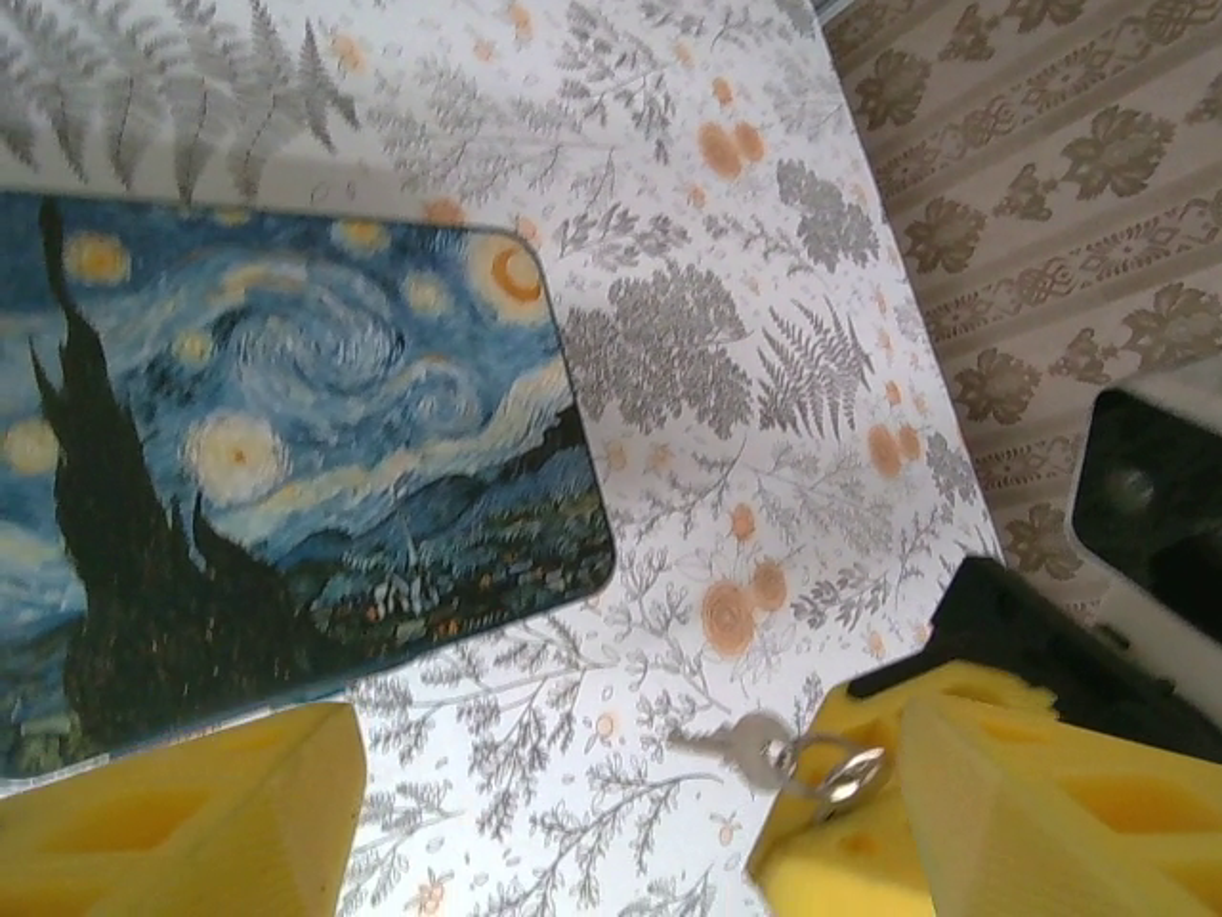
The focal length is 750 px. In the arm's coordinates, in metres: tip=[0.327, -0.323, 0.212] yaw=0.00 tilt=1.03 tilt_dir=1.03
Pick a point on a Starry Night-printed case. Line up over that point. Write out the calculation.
Starry Night-printed case: at (294, 453)
Going straight down, the gripper lands at: (230, 744)
Gap right in the picture ≈ -0.015 m, after correcting for the viewing angle (in raw pixels, the point is right of the landing spot)
Gap up in the picture ≈ 0.070 m
Picture right, in the arm's axes = (cos(yaw), sin(yaw)) = (cos(0.00), sin(0.00)) = (1.000, 0.000)
Picture up, in the arm's axes = (-sin(yaw), cos(yaw)) = (0.000, 1.000)
Move = gap right · picture right + gap up · picture up = -0.015 · (1.000, 0.000) + 0.070 · (0.000, 1.000) = (-0.015, 0.070) m
Goal = tip + move = (0.327, -0.323) + (-0.015, 0.070) = (0.312, -0.253) m
Distance to move = √((-0.015)² + 0.070²) = 0.072 m
Lined up before moving (within 0.02 m)? 0.072 ≥ 0.02, so no
